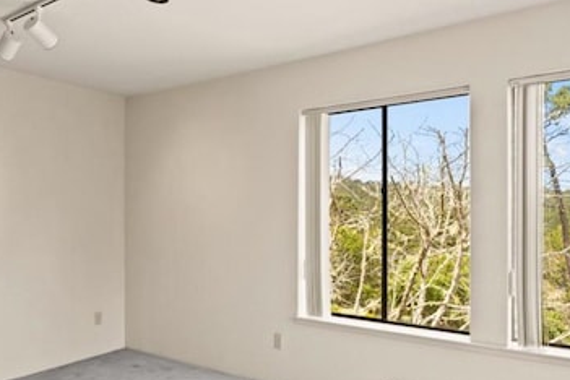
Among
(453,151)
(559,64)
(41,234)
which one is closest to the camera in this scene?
(559,64)

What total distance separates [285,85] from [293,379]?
2.22 metres

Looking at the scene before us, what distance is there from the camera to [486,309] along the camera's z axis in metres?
2.87

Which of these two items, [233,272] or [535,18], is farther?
[233,272]

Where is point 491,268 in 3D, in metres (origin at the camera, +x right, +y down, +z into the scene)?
(1.21, 0.46, 2.87)

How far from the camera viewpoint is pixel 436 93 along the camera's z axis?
10.3ft

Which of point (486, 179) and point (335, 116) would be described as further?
point (335, 116)

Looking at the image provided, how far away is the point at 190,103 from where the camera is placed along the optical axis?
4427 mm

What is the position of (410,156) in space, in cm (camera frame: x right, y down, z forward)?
(91, -24, 362)

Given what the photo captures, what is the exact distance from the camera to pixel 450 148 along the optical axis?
11.5 feet

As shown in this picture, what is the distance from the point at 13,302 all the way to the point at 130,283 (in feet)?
3.54

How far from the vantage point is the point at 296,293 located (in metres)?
3.68

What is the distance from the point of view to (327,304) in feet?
11.9

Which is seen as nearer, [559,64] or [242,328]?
[559,64]

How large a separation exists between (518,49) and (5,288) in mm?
4000

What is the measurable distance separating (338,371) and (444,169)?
5.28ft

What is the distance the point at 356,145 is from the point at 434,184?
0.65m

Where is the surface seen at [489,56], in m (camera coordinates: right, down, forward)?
(1.19, -0.77, 2.92)

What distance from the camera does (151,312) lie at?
4.60 meters

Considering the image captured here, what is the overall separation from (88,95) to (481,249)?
362 cm

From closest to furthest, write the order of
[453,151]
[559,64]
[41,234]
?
[559,64]
[453,151]
[41,234]

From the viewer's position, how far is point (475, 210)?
295 cm

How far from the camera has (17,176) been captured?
13.2ft
